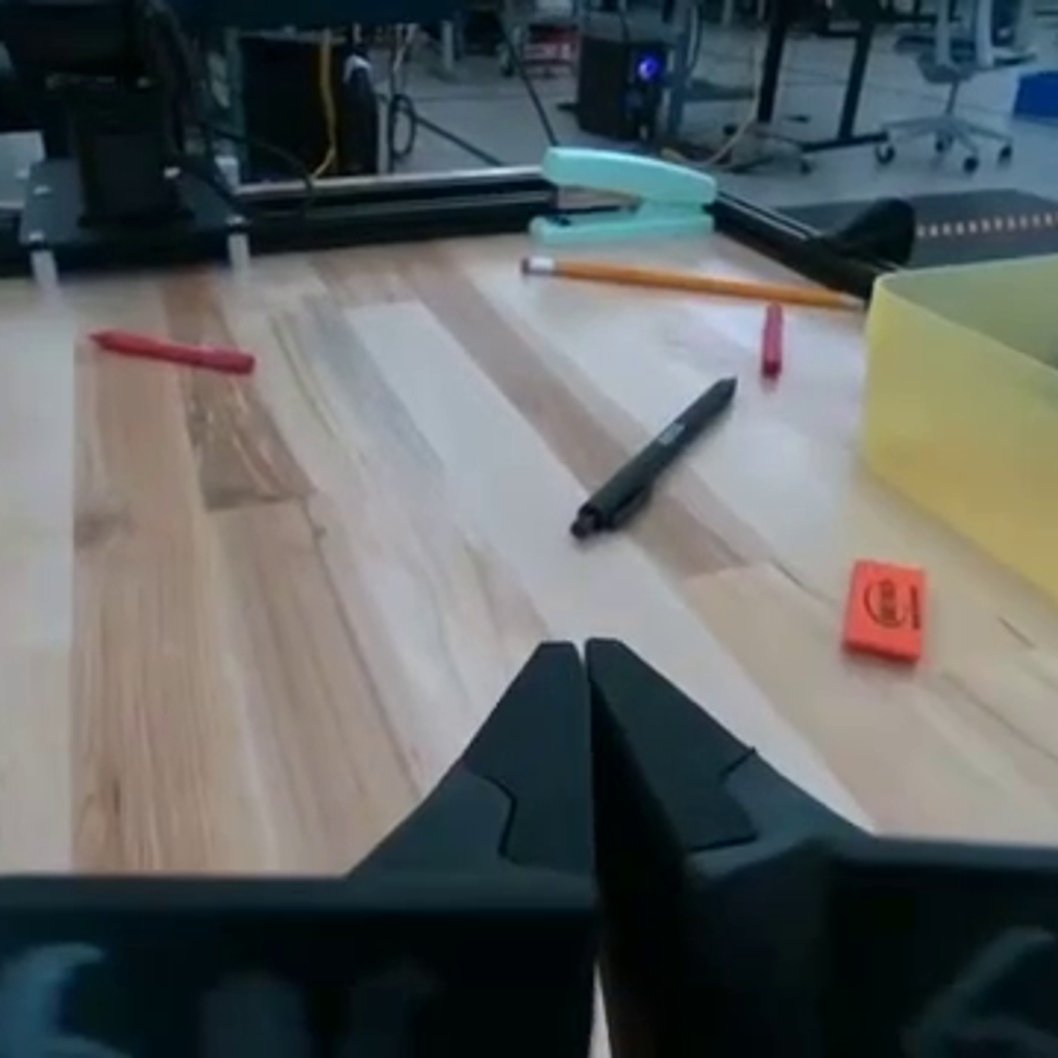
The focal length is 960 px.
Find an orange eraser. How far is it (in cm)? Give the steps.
Pixel: (883, 606)
Edges: (844, 606), (923, 614)
Apparent span = √((923 − 844)² + (614 − 606)²) = 79 px
Real span ≈ 2.3 cm
Depth = focal length × real span ÷ apparent span = 960 × 2.3 ÷ 79 = 27.9 cm
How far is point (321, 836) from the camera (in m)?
0.217
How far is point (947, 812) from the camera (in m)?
0.225
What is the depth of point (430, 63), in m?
4.641
